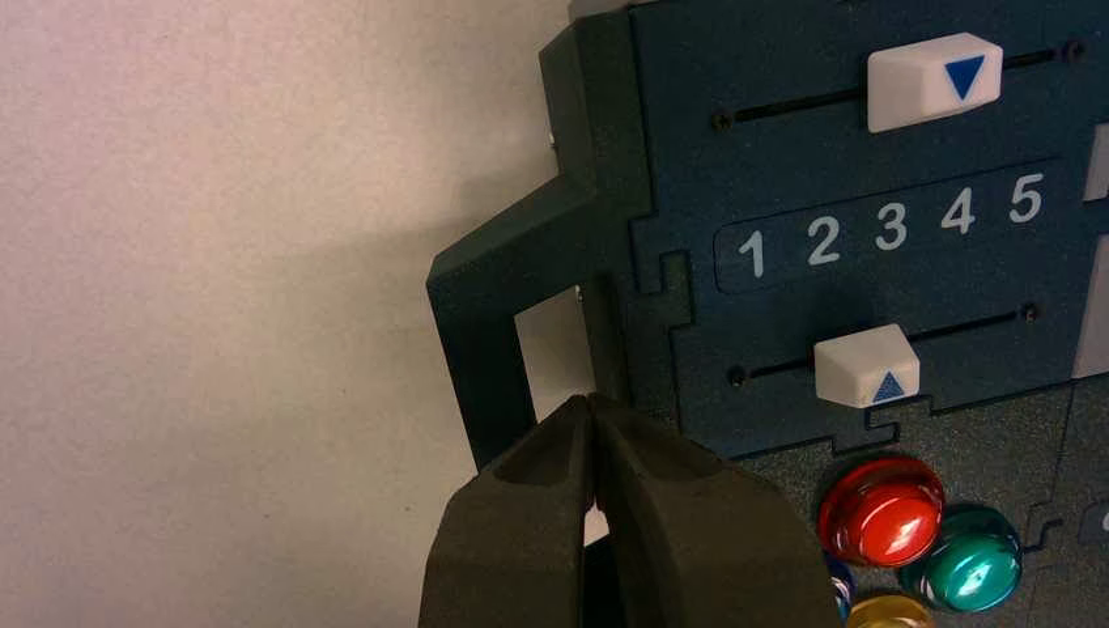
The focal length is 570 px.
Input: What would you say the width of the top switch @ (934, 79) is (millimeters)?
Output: around 12 millimeters
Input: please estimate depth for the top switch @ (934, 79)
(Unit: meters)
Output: around 0.087 meters
